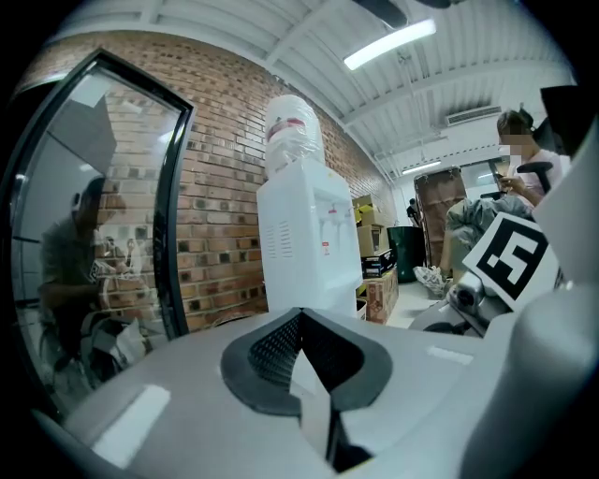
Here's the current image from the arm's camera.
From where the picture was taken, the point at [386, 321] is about 779 mm away.
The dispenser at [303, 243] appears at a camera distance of 388 mm.
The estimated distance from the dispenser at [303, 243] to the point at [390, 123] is 3879 mm.
